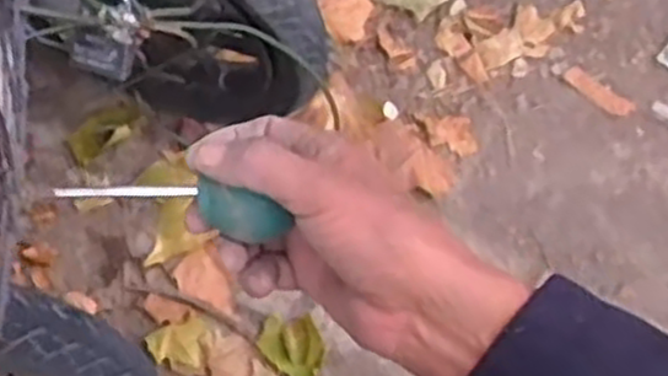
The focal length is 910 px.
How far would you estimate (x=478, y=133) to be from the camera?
103.3 centimetres

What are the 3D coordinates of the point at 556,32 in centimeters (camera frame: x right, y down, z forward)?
(25.7, -18.0, 108.2)

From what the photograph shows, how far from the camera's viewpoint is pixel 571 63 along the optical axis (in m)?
1.070

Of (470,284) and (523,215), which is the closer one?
(470,284)

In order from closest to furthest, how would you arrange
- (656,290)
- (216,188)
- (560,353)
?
(560,353) < (216,188) < (656,290)

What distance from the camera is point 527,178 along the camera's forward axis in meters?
1.021

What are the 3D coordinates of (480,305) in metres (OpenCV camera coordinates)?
(0.058, 0.046, 0.362)

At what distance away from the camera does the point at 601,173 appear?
1.038 metres

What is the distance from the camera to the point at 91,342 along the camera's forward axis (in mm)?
651

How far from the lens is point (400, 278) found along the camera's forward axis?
36.5cm

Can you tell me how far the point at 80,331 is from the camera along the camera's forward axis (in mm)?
648

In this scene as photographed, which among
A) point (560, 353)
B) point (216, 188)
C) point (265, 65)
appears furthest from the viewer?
point (265, 65)

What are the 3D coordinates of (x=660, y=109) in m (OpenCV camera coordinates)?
(0.368, -0.088, 1.063)

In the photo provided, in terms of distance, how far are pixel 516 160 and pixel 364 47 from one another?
0.214 m

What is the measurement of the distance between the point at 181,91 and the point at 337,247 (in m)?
0.690

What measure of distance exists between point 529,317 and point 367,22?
73.1cm

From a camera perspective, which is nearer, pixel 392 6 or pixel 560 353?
pixel 560 353

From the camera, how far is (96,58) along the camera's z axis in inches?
27.11

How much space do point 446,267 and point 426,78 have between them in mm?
701

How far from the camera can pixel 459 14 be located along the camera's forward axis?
3.501 feet

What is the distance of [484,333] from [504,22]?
0.764m

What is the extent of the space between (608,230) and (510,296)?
0.695 meters

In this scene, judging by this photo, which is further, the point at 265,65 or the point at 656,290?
the point at 656,290
